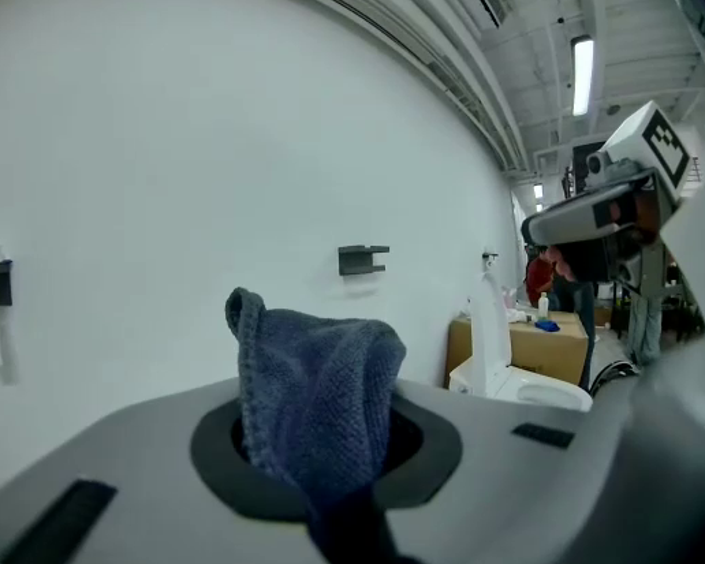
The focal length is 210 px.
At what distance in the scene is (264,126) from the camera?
0.49m

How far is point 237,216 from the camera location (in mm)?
469

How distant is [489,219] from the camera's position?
204.9cm

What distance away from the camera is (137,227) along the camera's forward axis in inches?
11.99

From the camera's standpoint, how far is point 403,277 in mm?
956

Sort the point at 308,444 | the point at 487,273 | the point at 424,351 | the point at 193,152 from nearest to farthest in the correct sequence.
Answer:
the point at 308,444
the point at 193,152
the point at 487,273
the point at 424,351

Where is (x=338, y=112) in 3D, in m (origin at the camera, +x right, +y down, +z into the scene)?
(-0.036, -0.687, 0.684)

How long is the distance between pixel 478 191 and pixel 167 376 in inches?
99.14

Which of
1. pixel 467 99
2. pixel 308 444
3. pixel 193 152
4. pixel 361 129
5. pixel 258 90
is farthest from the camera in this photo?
pixel 467 99

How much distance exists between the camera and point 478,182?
1.87 meters

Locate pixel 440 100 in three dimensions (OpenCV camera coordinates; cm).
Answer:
(85.3, -159.1, 141.9)

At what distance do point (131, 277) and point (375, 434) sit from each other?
0.55m

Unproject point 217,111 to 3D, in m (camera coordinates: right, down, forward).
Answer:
(-0.366, -0.488, 0.394)

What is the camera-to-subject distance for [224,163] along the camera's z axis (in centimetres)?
43.2

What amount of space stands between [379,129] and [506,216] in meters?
2.95

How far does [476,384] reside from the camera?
0.81 m

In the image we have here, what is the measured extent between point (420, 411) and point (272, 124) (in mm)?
750

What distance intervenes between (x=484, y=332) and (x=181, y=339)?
1062 mm

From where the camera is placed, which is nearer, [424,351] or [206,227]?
[206,227]

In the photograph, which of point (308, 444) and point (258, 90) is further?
point (258, 90)

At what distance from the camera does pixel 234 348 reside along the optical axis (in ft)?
1.56

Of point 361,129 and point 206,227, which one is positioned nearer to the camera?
point 206,227

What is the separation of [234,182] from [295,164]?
21.3 cm
